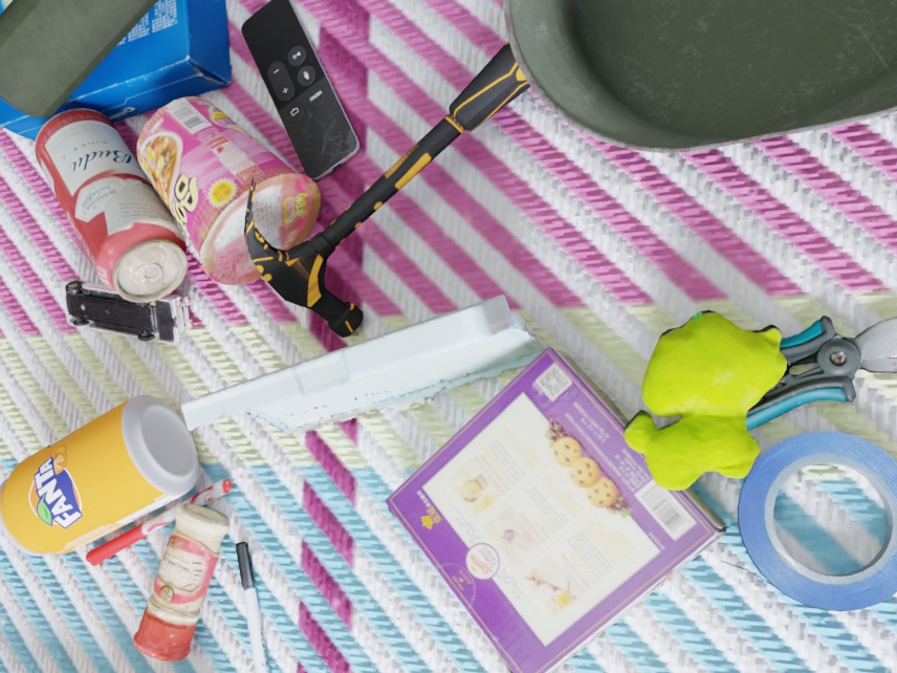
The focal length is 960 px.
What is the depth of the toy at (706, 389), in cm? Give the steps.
Edges: (727, 319), (670, 490)
True span ≈ 9.8 cm
Apparent span = √((727 − 670)² + (490 − 319)²) = 180 px
Distance = focal length × true span / apparent span = 960 × 9.8 / 180 = 52.3 cm
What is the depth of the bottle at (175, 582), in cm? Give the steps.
Edges: (205, 506), (154, 659)
True span ≈ 11.5 cm
Apparent span = √((205 − 154)² + (659 − 506)²) = 161 px
Distance = focal length × true span / apparent span = 960 × 11.5 / 161 = 68.6 cm
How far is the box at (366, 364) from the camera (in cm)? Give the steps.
Edges: (189, 428), (521, 317)
True span ≈ 21.3 cm
Apparent span = √((521 − 189)² + (428 − 317)²) = 350 px
Distance = focal length × true span / apparent span = 960 × 21.3 / 350 = 58.4 cm
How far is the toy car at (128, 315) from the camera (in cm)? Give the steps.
Edges: (67, 309), (190, 312)
True span ≈ 9.5 cm
Apparent span = √((190 − 67)² + (312 − 309)²) = 123 px
Distance = focal length × true span / apparent span = 960 × 9.5 / 123 = 74.1 cm
